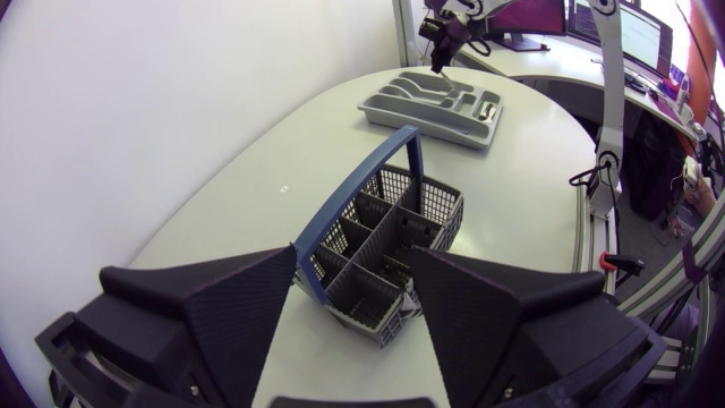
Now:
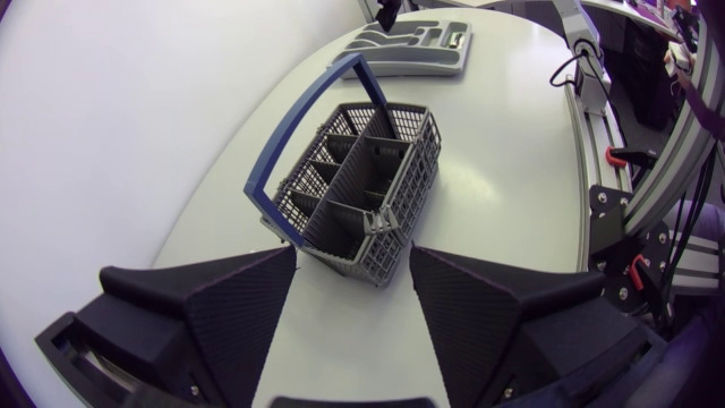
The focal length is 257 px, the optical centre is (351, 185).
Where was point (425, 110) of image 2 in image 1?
[459, 194]
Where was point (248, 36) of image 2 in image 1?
[285, 51]
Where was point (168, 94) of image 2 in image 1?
[193, 89]
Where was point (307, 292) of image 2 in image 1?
[304, 335]
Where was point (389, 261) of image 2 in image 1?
[398, 327]
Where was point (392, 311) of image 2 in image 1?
[387, 364]
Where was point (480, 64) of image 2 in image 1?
[505, 142]
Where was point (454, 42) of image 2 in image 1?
[484, 113]
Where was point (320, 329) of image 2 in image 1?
[313, 371]
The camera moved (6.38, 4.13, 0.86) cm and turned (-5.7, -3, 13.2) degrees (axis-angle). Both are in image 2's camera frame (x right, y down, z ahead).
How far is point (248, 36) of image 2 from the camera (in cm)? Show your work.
Same point in image 1: (285, 51)
Lens distortion: too large to triangulate
Depth ≈ 72.6 cm
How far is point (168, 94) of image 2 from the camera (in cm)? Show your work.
Same point in image 1: (193, 89)
Lens distortion: too large to triangulate
Depth ≈ 55.3 cm
